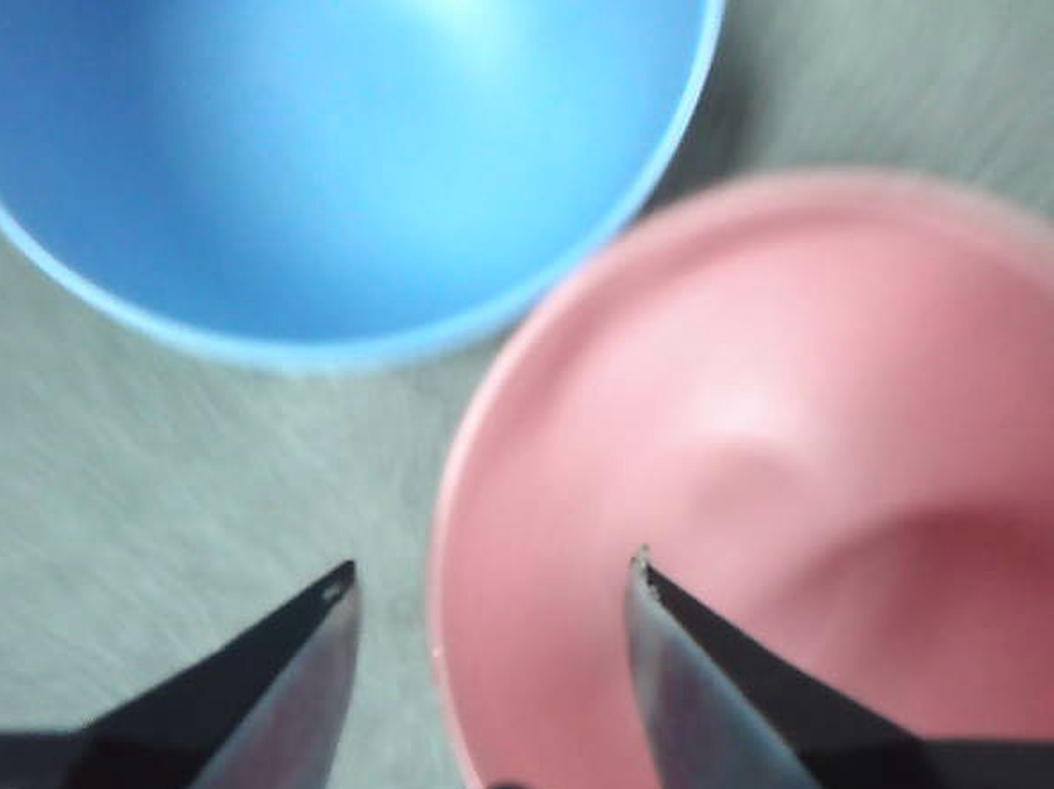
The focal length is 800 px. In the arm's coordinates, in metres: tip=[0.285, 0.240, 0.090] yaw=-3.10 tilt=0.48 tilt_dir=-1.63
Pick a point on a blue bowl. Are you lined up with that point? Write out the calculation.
Blue bowl: at (309, 182)
Spot straight below the gripper: (487, 569)
Error right in the picture: about -0.044 m
Error up in the picture: about 0.093 m
Picture right, in the arm's axes = (cos(yaw), sin(yaw)) = (cos(-3.10), sin(-3.10)) = (-0.999, -0.042)
Picture up, in the arm's axes = (-sin(yaw), cos(yaw)) = (0.042, -0.999)
Move = error right * picture right + error up * picture up = -0.044 * (-0.999, -0.042) + 0.093 * (0.042, -0.999) = (0.048, -0.091) m
Goal = tip + move = (0.285, 0.240) + (0.048, -0.091) = (0.333, 0.149) m
Length of the move = sqrt(0.048^2 + (-0.091)^2) = 0.103 m
Lined up (within 0.02 m)? 0.103 >= 0.02, so no
